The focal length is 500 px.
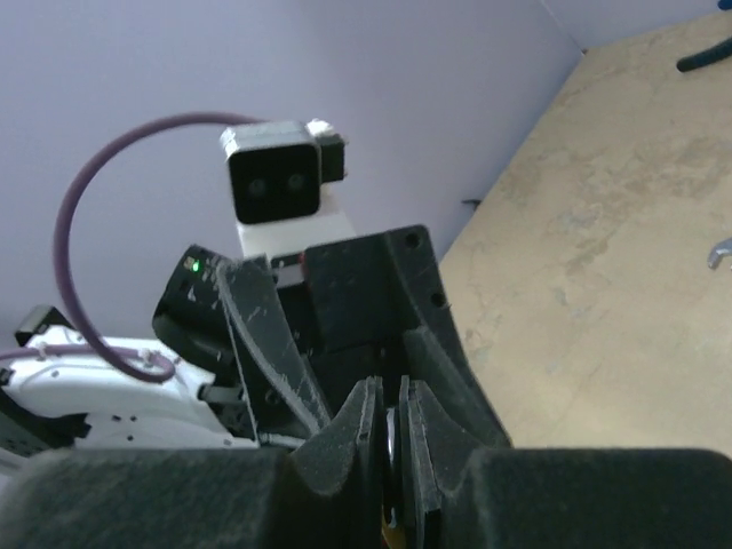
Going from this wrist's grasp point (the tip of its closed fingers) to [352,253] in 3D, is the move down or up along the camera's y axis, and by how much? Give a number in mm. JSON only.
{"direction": "up", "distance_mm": 38}

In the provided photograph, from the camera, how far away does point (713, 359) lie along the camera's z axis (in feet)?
1.254

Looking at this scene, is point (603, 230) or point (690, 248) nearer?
point (690, 248)

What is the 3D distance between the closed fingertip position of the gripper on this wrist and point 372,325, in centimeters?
7.1

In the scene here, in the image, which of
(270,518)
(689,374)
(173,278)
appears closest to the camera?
(270,518)

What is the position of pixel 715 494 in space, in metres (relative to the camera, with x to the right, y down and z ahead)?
(0.023, 0.014, 0.030)

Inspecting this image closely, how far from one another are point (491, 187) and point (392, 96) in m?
0.235

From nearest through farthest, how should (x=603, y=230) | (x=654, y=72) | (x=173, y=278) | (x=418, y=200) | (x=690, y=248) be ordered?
(x=173, y=278), (x=690, y=248), (x=603, y=230), (x=654, y=72), (x=418, y=200)

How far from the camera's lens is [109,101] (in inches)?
26.27

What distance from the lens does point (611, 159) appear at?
62.5 cm

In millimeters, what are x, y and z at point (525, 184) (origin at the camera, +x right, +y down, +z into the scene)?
(247, -138, 752)

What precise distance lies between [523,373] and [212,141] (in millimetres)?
521

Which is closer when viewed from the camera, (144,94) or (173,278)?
(173,278)

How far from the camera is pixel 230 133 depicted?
232mm

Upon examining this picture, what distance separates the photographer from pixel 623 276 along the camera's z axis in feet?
1.652

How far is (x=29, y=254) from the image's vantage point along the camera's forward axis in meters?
0.673

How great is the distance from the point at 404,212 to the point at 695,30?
479 mm

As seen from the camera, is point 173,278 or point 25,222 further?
point 25,222

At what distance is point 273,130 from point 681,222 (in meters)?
0.440

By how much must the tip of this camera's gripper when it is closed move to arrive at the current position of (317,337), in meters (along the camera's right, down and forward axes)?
(-0.029, -0.001, 0.064)

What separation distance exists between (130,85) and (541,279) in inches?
23.11

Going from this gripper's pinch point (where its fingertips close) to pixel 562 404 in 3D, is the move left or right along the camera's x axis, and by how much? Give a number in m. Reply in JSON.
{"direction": "right", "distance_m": 0.186}

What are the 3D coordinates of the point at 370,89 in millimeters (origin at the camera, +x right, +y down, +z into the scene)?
(7, -285, 771)

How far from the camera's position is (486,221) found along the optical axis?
0.783 m

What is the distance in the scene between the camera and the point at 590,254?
0.557 metres

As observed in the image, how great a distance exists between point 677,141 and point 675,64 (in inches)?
6.05

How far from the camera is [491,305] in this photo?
0.653 meters
